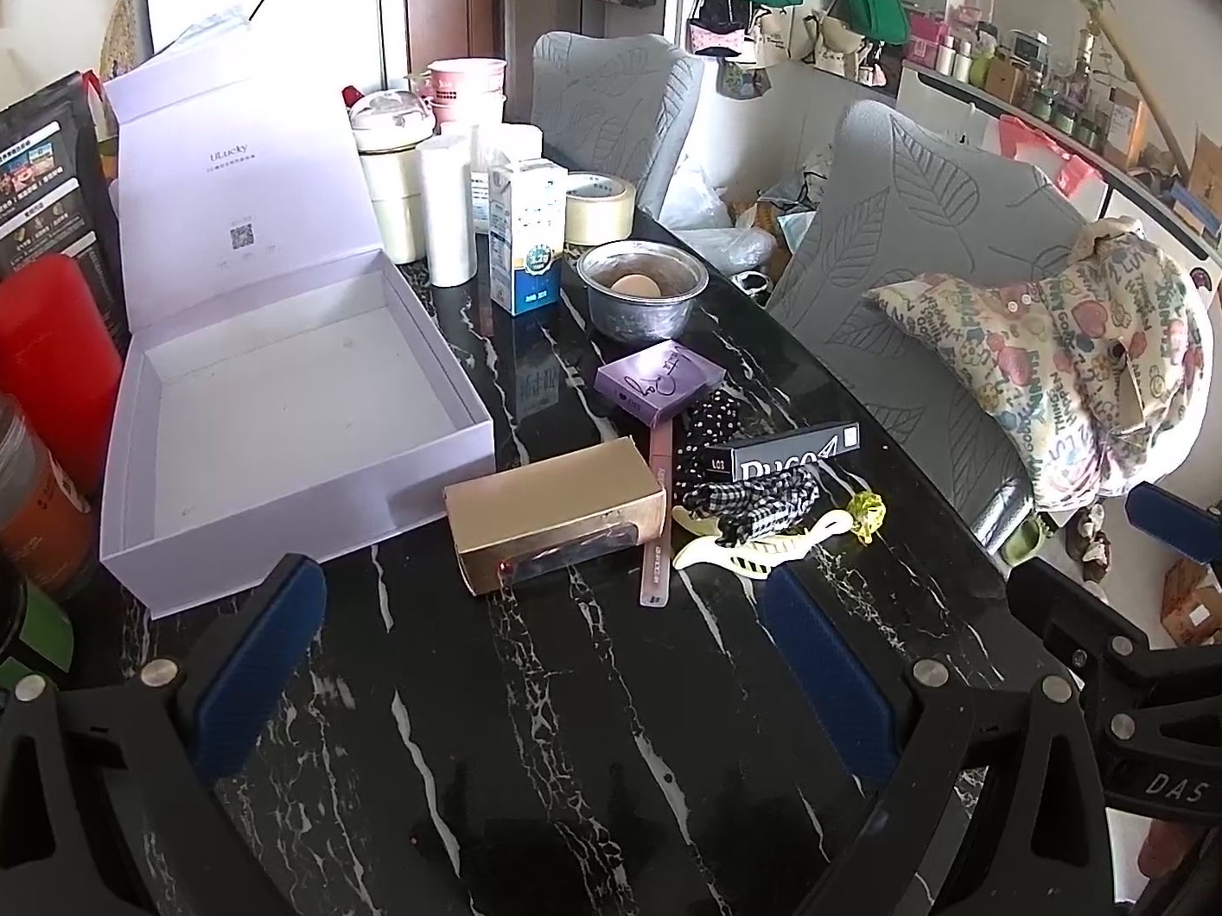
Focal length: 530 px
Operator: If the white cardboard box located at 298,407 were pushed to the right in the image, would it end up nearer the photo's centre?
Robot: yes
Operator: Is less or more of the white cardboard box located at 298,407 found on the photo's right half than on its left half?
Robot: less
